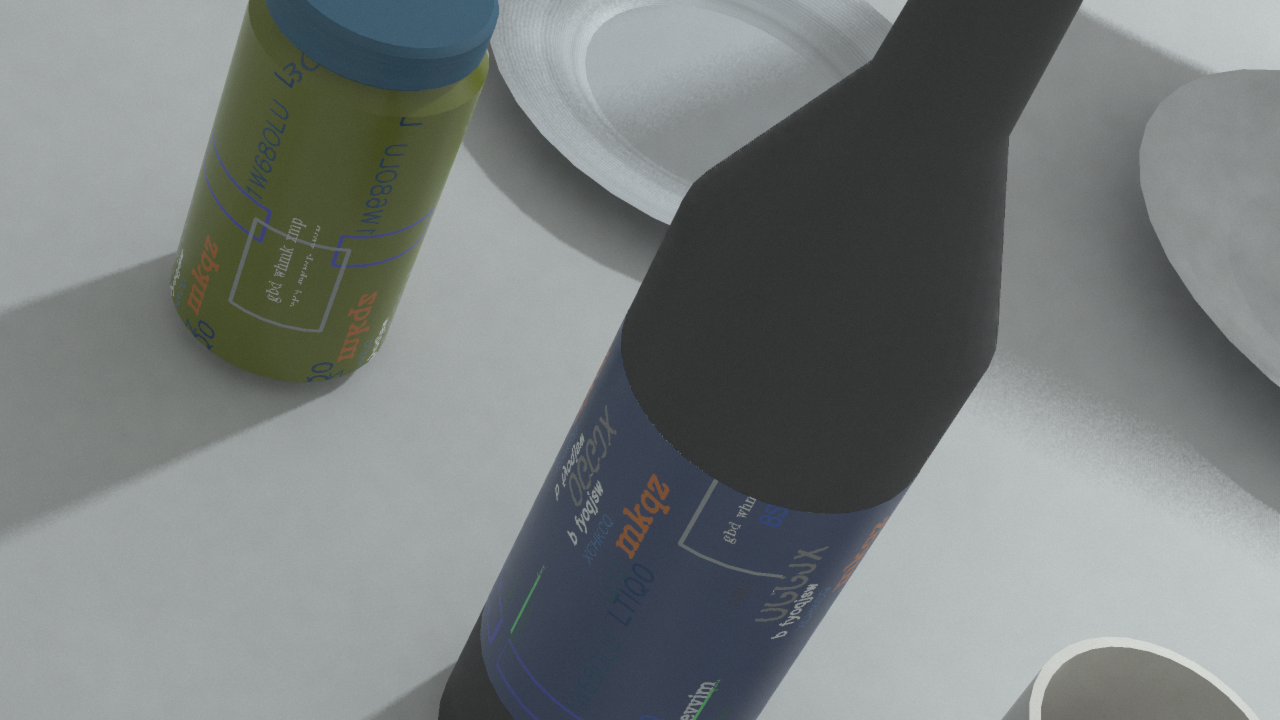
From where the picture was taken, the spot at <1001, 223> is about 0.477 m away.
distance from the spot at <226, 305> to the spot at <1216, 271> is roughly 0.398 m
Of the two, the spot at <920, 273> and the spot at <1216, 271>, the farther is the spot at <1216, 271>.
The estimated depth of the spot at <706, 485> from the camera is 0.498 m.
